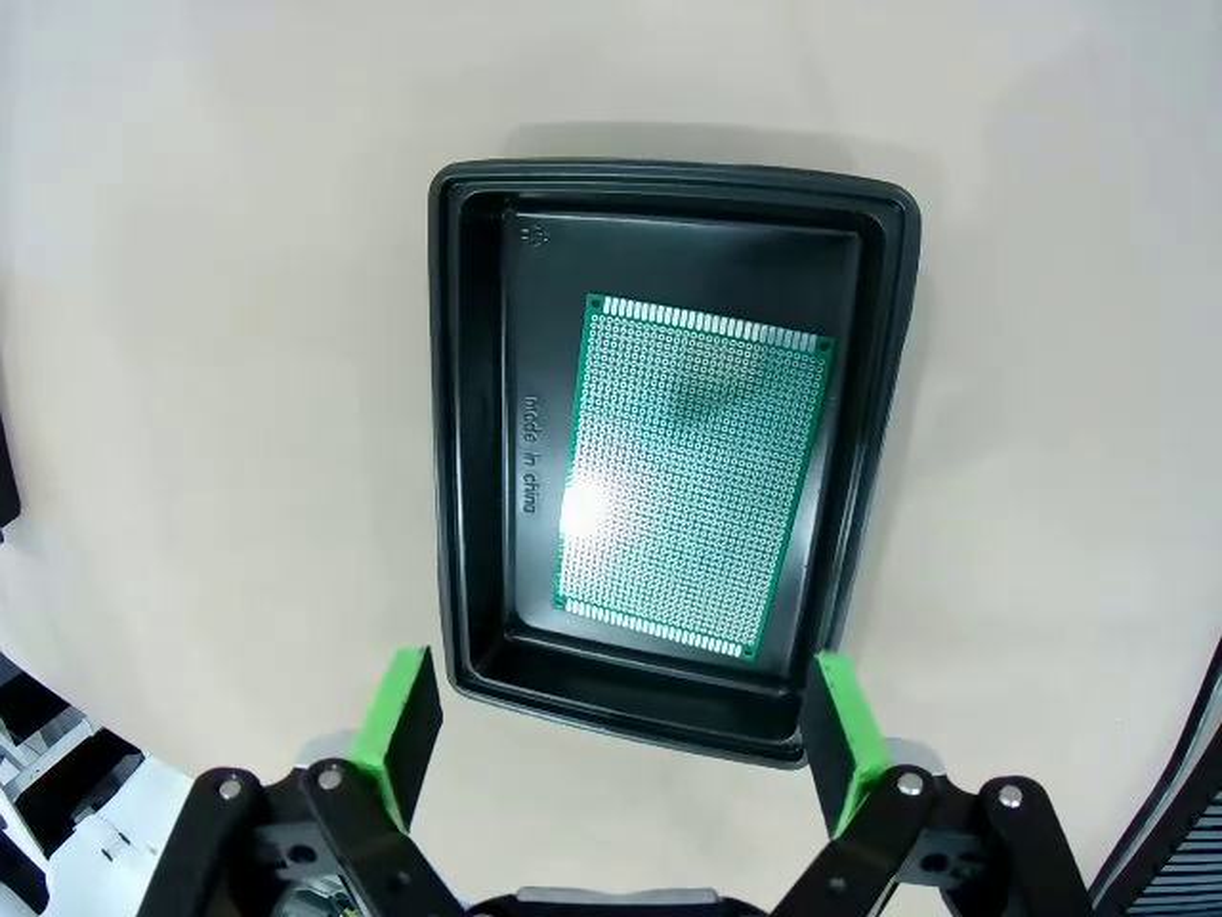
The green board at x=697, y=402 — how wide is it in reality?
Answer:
Approximately 7.9cm.
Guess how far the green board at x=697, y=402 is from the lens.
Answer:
Approximately 22.0cm.
